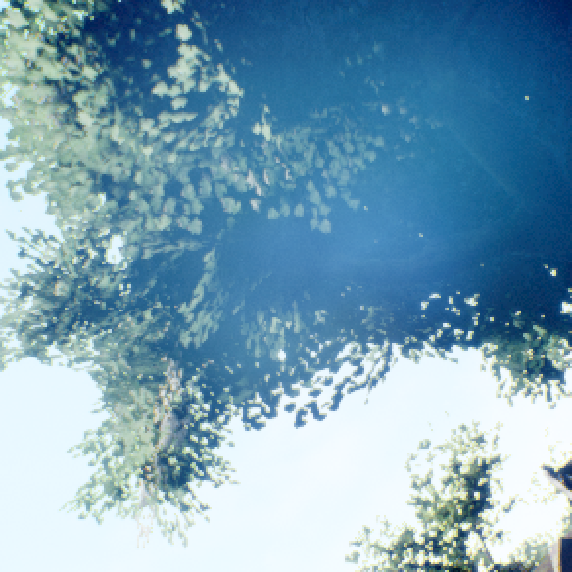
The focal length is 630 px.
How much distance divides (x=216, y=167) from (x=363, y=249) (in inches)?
417

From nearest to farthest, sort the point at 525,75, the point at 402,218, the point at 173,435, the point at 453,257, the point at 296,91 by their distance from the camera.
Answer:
the point at 296,91
the point at 525,75
the point at 453,257
the point at 173,435
the point at 402,218

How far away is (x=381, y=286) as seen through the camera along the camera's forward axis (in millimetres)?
25100

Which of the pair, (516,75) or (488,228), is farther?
(488,228)

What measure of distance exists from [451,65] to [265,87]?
24.1 feet

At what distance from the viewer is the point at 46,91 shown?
55.3ft

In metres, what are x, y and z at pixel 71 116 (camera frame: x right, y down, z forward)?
(-6.75, -5.33, 20.35)

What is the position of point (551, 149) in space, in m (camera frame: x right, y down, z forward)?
(8.72, -4.45, 20.34)

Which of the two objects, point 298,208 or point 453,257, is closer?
point 298,208

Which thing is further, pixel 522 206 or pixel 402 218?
pixel 402 218

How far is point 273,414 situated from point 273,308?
701 cm

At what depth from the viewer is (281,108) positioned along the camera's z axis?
1583 cm

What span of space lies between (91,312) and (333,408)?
1073 cm

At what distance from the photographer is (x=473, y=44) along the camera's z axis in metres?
22.2

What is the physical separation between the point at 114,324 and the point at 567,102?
15871mm

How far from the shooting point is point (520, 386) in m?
30.8

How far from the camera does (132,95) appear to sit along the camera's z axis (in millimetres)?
17605

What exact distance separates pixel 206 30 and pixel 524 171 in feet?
36.5

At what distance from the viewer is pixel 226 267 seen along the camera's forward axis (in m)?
19.0

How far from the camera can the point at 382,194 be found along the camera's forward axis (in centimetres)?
2751

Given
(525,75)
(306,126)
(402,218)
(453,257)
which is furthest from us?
(402,218)

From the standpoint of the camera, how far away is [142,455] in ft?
80.9

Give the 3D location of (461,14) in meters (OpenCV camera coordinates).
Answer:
(5.53, -8.50, 19.77)
